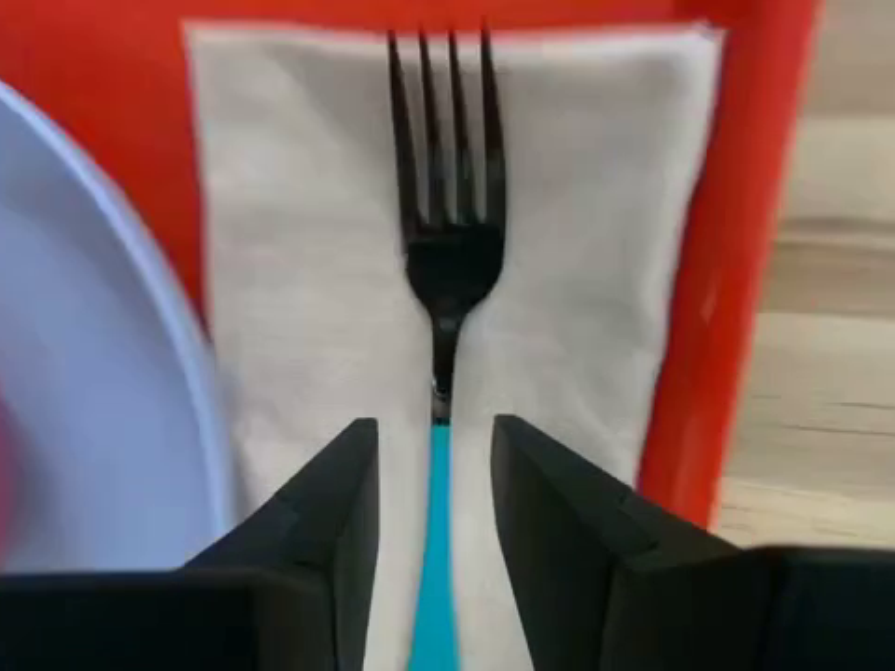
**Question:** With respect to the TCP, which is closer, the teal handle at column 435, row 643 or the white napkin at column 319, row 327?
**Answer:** the white napkin

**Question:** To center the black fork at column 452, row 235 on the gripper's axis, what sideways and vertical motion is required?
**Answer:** right by 0.010 metres, up by 0.027 metres

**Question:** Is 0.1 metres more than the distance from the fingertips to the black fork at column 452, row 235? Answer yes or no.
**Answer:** yes

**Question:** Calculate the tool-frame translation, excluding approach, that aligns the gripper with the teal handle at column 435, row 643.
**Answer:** right by 0.009 metres, down by 0.092 metres

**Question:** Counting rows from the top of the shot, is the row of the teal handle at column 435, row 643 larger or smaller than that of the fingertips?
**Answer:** larger

